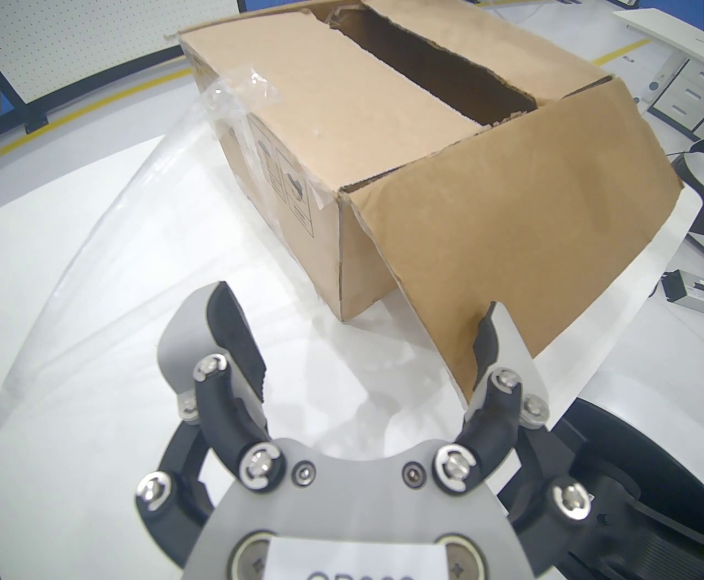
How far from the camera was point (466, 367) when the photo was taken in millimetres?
131

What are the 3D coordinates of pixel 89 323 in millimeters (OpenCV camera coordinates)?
(-265, 33, 244)

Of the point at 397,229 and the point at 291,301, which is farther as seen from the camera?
the point at 291,301

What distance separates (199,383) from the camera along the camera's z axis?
72 millimetres

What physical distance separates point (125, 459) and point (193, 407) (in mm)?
206

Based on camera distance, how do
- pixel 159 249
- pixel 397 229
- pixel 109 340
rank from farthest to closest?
pixel 159 249
pixel 109 340
pixel 397 229

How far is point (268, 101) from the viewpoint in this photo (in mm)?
146

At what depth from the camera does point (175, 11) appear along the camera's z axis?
1460mm

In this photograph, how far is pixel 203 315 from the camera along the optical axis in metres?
0.084

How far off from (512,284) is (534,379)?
8.2 cm

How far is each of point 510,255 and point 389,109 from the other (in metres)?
0.110

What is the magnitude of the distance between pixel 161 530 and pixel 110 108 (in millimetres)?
2286

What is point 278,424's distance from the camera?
211 mm

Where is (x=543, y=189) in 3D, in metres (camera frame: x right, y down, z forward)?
(0.110, -0.060, 0.153)

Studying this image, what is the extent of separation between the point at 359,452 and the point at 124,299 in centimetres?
27.3

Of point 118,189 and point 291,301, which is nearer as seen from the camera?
point 291,301

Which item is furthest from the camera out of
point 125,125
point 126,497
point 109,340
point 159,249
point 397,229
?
point 125,125

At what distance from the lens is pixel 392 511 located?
2.24 inches

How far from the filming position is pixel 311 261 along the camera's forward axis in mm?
218

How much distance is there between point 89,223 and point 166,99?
1.801 m

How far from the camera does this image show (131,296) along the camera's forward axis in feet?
0.848

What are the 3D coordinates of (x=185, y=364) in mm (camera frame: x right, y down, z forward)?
(-53, 23, 78)

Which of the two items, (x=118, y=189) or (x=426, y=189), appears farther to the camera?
(x=118, y=189)
